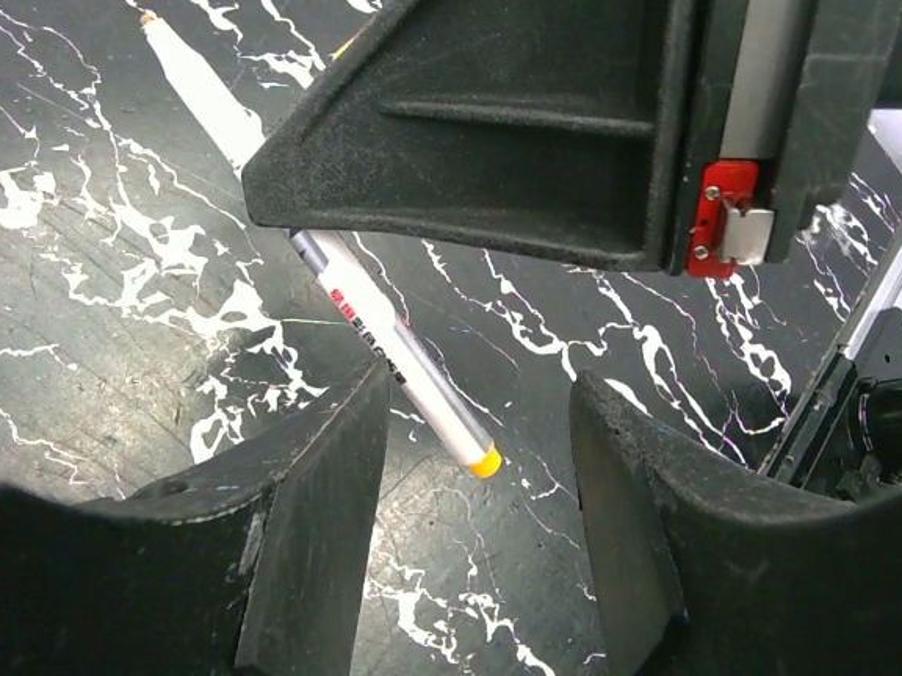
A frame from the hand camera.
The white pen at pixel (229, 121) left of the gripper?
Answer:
yes
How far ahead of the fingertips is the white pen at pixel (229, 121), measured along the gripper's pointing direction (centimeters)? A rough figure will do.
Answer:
about 2 cm
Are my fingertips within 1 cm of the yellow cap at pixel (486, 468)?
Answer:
no
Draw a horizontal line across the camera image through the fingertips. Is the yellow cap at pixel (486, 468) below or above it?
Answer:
below
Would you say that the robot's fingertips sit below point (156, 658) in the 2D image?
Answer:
no
